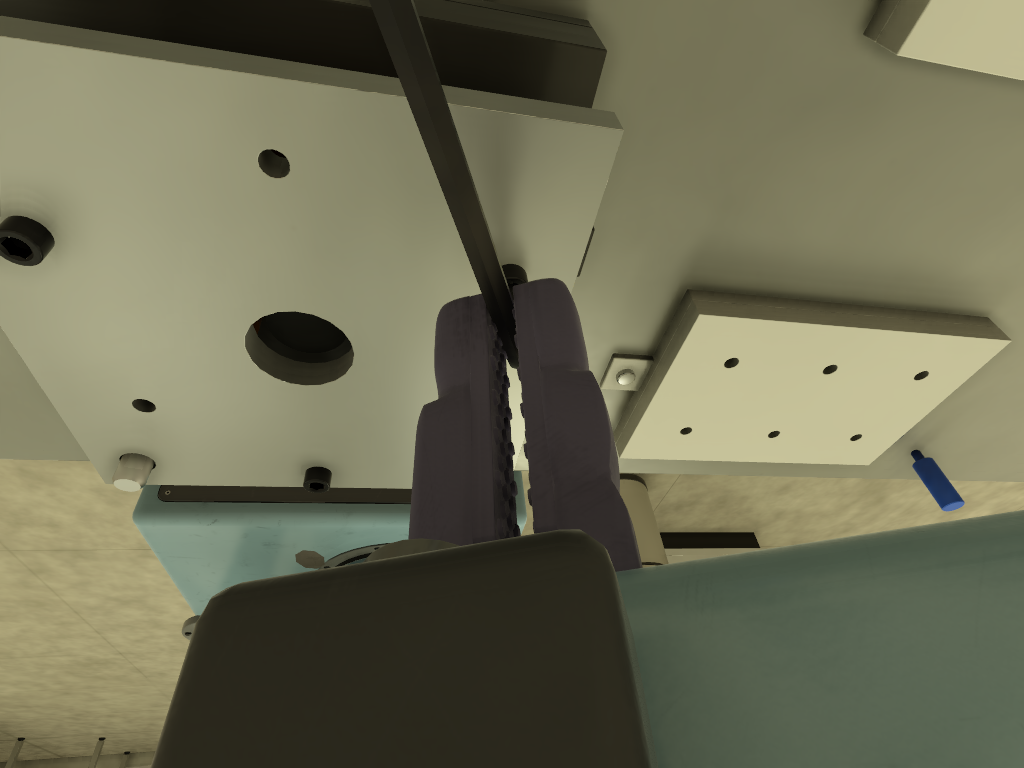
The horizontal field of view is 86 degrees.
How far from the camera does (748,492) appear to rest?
2.172m

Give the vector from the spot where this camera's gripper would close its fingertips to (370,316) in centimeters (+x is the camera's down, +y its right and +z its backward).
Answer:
(-0.5, -3.7, -3.7)

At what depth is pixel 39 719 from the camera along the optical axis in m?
3.593

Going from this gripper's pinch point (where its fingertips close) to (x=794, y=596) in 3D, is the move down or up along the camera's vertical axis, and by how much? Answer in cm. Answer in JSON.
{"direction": "down", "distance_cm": 3.4}

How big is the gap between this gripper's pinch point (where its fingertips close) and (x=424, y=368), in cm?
6.0

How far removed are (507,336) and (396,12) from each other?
0.194 ft

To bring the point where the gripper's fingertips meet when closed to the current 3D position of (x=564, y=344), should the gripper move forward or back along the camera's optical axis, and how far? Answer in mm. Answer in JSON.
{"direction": "back", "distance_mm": 20}

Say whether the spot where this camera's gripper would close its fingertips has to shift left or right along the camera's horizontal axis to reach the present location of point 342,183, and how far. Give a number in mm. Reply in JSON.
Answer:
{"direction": "left", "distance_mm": 36}

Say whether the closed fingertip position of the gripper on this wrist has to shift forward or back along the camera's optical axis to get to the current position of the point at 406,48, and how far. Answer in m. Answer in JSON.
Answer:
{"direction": "back", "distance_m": 0.046}

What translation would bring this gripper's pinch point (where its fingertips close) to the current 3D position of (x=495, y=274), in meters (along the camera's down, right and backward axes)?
(-0.006, 0.000, 0.017)

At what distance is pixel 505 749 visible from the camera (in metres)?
0.030

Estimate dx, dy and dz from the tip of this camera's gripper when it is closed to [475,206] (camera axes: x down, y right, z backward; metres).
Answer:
(-0.015, -0.003, 0.027)

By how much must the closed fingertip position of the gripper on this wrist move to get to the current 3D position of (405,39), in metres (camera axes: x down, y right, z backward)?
(-0.031, -0.011, 0.047)

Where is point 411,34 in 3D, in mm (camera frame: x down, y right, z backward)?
(-46, -13, -71)

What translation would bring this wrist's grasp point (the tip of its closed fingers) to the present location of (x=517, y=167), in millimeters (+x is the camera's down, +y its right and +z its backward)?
(-36, 4, -8)

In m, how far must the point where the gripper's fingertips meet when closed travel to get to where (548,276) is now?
0.038

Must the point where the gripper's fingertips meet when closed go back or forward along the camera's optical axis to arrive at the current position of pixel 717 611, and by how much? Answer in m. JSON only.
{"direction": "back", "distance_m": 0.067}

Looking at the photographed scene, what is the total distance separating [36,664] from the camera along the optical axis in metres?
2.853
